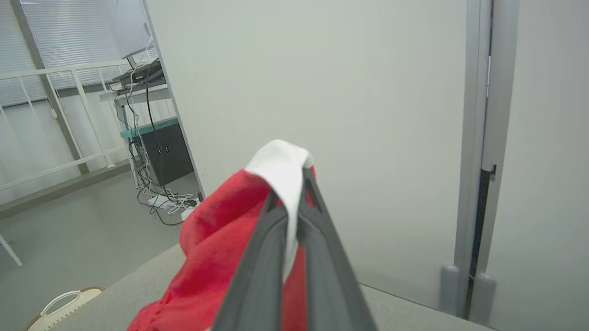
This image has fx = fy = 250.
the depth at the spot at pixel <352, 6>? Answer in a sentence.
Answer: The distance from the camera to the spot at pixel <352, 6> is 0.499m.
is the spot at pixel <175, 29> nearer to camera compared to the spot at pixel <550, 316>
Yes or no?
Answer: No
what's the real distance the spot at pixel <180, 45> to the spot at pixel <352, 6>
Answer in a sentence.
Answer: The spot at pixel <352, 6> lies at a distance from the spot at pixel <180, 45> of about 0.669m.
